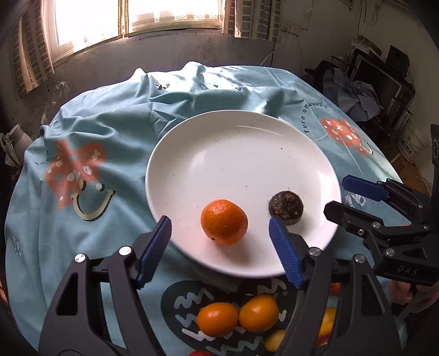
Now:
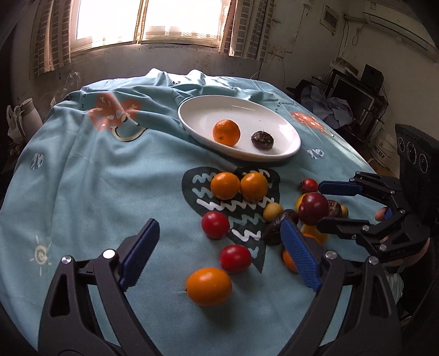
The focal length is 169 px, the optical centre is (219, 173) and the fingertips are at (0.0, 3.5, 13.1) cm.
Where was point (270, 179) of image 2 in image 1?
[286, 299]
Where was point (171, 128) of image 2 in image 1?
[139, 198]
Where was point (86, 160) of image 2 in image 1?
[54, 255]
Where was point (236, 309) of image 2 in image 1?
out of view
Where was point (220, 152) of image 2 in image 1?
[210, 269]
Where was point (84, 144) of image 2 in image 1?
[49, 229]
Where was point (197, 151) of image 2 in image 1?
[175, 259]
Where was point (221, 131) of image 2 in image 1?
[214, 231]
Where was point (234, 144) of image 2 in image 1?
[235, 242]
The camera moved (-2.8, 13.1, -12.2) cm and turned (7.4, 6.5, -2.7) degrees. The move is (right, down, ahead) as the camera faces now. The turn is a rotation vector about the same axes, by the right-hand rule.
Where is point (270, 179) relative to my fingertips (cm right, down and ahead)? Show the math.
In image 1: (286, 299)
Lens distortion: too large to triangulate
Depth by eye ~ 24.4 cm
Right of the camera ~ 7.6 cm
Down from the camera ~ 0.8 cm
Offset = (right, down, depth) - fingertips = (7.6, 0.8, 24.4) - (0.0, 3.5, 13.1) = (7.6, -2.7, 11.3) cm
If I closed now, would that point be between the fingertips? no
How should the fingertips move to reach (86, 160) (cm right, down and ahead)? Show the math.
In image 1: (54, 255)
Lens distortion: too large to triangulate
Depth by eye ~ 19.2 cm
Right of the camera ~ -19.8 cm
Down from the camera ~ -2.0 cm
Offset = (right, down, depth) - fingertips = (-19.8, -2.0, 19.2) - (0.0, 3.5, 13.1) = (-19.8, -5.5, 6.1) cm
If I closed now, would that point be between the fingertips? no
